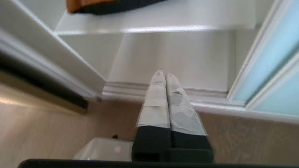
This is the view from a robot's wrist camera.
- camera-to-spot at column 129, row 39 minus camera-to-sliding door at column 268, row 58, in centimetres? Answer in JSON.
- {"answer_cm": 65.1}
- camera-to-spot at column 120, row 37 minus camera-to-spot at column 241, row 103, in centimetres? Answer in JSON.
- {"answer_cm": 31.7}
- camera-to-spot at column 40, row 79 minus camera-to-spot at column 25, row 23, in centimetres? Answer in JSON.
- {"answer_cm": 23.2}
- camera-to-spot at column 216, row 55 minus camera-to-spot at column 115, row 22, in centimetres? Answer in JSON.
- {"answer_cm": 32.1}
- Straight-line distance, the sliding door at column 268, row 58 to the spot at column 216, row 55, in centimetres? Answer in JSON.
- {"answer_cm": 44.6}
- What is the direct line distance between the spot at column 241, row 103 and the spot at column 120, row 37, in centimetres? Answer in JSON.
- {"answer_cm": 83.4}
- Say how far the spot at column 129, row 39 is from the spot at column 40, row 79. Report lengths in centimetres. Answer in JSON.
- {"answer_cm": 58.5}
